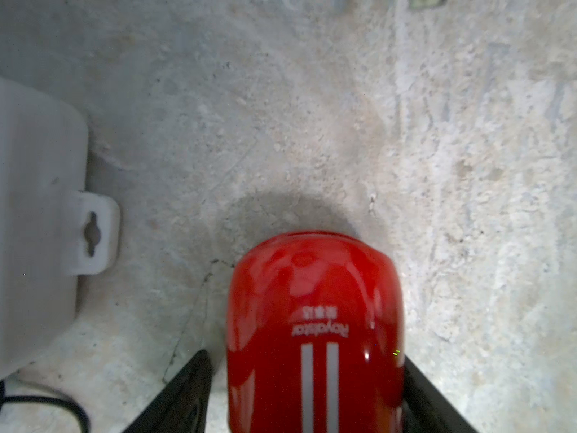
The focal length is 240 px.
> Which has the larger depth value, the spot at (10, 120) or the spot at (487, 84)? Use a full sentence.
Between the spot at (10, 120) and the spot at (487, 84), the greater distance from the camera belongs to the spot at (487, 84).
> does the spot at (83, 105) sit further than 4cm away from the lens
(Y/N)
Y
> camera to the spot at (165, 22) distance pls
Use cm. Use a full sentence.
The spot at (165, 22) has a depth from the camera of 8.9cm.
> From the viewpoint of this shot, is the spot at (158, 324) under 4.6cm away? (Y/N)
N
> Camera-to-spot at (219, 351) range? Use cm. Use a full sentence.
Seen from the camera, the spot at (219, 351) lies at a depth of 9.9cm.
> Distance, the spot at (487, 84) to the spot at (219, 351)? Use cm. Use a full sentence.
The segment joining the spot at (487, 84) and the spot at (219, 351) has a length of 14.4cm.
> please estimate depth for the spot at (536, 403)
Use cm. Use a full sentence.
The estimated depth of the spot at (536, 403) from the camera is 10.2cm.
